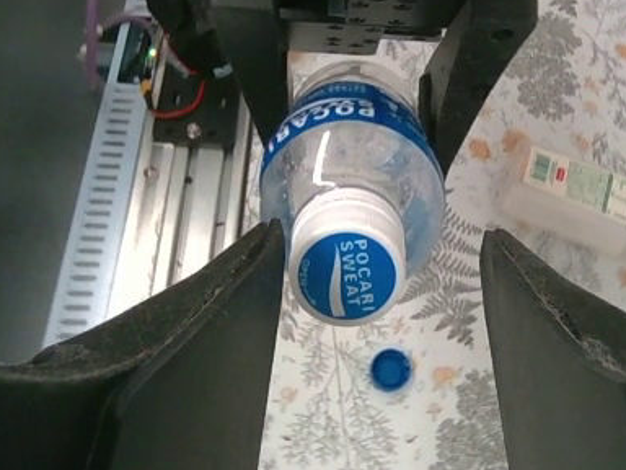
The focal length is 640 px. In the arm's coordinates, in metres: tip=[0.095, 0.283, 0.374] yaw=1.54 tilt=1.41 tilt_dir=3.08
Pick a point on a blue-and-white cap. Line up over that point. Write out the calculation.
Blue-and-white cap: at (348, 270)
Spot straight below the gripper: (375, 256)
Offset right in the picture ≈ -0.006 m
Offset up in the picture ≈ -0.002 m
Picture right, in the arm's axes = (cos(yaw), sin(yaw)) = (cos(1.54), sin(1.54)) = (0.031, 1.000)
Picture up, in the arm's axes = (-sin(yaw), cos(yaw)) = (-1.000, 0.031)
Move = offset right × picture right + offset up × picture up = -0.006 × (0.031, 1.000) + (-0.002) × (-1.000, 0.031) = (0.002, -0.006) m
Goal = tip + move = (0.095, 0.283) + (0.002, -0.006) = (0.097, 0.277) m
Length of the move = √(0.002² + (-0.006)²) = 0.006 m
Lined up to begin with (within 0.02 m)? 0.006 < 0.02, so yes
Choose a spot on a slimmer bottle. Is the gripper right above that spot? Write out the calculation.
Slimmer bottle: at (599, 198)
Spot straight below the gripper: (375, 256)
Offset right in the picture ≈ 0.230 m
Offset up in the picture ≈ 0.182 m
Picture right, in the arm's axes = (cos(yaw), sin(yaw)) = (cos(1.54), sin(1.54)) = (0.031, 1.000)
Picture up, in the arm's axes = (-sin(yaw), cos(yaw)) = (-1.000, 0.031)
Move = offset right × picture right + offset up × picture up = 0.230 × (0.031, 1.000) + 0.182 × (-1.000, 0.031) = (-0.175, 0.236) m
Goal = tip + move = (0.095, 0.283) + (-0.175, 0.236) = (-0.080, 0.519) m
Length of the move = √((-0.175)² + 0.236²) = 0.294 m
Lined up (within 0.02 m)? 0.294 ≥ 0.02, so no
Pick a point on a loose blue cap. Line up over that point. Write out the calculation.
Loose blue cap: at (390, 371)
Spot straight below the gripper: (375, 256)
Offset right in the picture ≈ 0.065 m
Offset up in the picture ≈ 0.051 m (measured parallel to the ground, though from here the point appears below the landing spot)
Picture right, in the arm's axes = (cos(yaw), sin(yaw)) = (cos(1.54), sin(1.54)) = (0.031, 1.000)
Picture up, in the arm's axes = (-sin(yaw), cos(yaw)) = (-1.000, 0.031)
Move = offset right × picture right + offset up × picture up = 0.065 × (0.031, 1.000) + 0.051 × (-1.000, 0.031) = (-0.049, 0.067) m
Goal = tip + move = (0.095, 0.283) + (-0.049, 0.067) = (0.046, 0.350) m
Length of the move = √((-0.049)² + 0.067²) = 0.083 m
Lined up to begin with (within 0.02 m)? 0.083 ≥ 0.02, so no
